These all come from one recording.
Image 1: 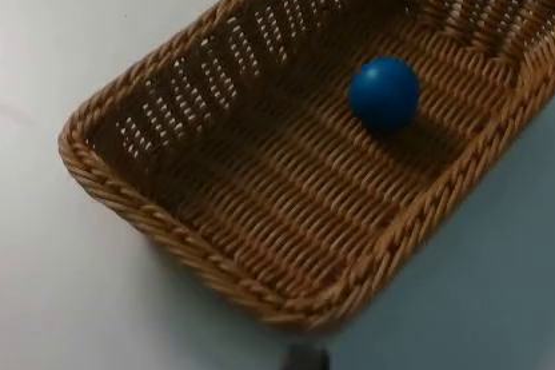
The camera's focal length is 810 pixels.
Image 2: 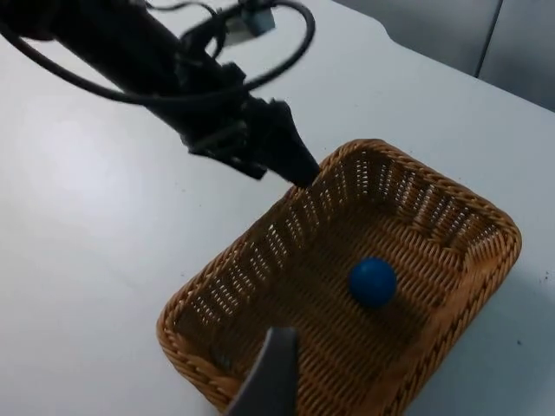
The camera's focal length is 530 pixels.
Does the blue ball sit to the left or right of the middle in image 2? right
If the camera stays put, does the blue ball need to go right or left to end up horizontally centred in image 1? left
